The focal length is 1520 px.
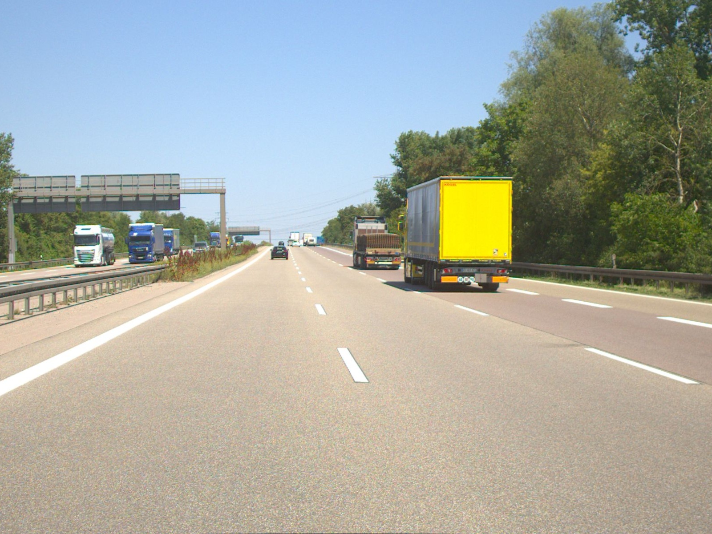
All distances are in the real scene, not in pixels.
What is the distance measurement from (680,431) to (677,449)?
3.67 ft

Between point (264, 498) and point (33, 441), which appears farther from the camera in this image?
point (33, 441)

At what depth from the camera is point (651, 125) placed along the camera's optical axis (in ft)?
221

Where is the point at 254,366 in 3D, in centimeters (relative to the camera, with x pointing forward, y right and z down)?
(1942, -130, 126)

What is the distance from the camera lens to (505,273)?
2137 inches

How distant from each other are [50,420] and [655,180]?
57.2 meters

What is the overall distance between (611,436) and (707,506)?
3.31m

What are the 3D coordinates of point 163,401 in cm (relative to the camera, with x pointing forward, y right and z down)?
(1502, -189, 132)

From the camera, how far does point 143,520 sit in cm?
849

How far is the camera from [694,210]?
6206 cm

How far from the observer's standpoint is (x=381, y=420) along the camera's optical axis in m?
13.5

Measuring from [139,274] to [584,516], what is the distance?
144 ft

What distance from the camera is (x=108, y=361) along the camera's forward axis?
20.2m

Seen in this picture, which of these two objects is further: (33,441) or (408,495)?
(33,441)

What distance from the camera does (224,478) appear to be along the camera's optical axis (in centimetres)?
1009

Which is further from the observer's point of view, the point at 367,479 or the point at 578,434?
the point at 578,434

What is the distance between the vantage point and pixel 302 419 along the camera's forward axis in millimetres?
13574

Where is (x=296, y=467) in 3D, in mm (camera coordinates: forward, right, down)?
(10520, -412, 1378)

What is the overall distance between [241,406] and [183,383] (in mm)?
2488

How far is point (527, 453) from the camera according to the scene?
1157 centimetres

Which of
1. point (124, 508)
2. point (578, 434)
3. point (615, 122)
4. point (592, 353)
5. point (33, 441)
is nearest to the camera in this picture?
point (124, 508)

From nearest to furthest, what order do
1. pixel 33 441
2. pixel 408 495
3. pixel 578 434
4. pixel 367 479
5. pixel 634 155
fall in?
pixel 408 495, pixel 367 479, pixel 33 441, pixel 578 434, pixel 634 155

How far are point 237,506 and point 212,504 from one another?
0.62 feet
